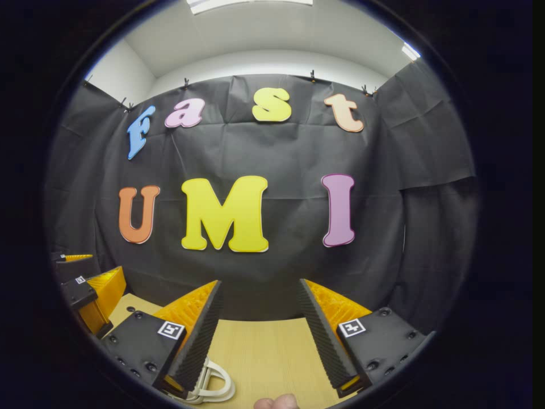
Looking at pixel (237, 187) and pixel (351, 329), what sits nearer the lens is pixel (351, 329).
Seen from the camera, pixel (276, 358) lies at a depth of 0.398 metres.
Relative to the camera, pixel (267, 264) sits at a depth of 0.679 metres.
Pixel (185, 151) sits 0.788 metres from the camera.
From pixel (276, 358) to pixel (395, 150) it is 1.254 metres.
